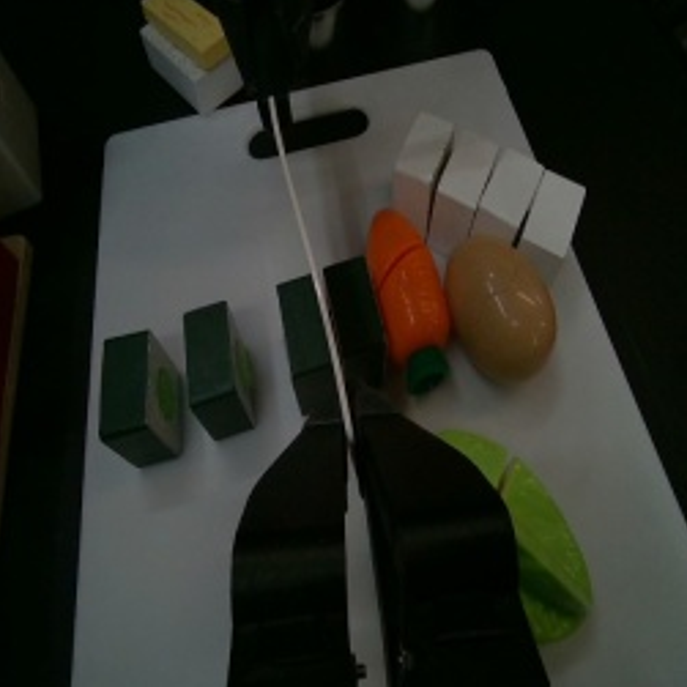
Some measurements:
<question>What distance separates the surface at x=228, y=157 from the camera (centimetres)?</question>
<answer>31.9 cm</answer>
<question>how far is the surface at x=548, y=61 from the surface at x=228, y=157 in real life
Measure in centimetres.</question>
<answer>26.0 cm</answer>
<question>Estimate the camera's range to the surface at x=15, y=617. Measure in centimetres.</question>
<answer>21.3 cm</answer>
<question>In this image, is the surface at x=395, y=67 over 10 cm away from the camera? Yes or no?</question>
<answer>Yes</answer>
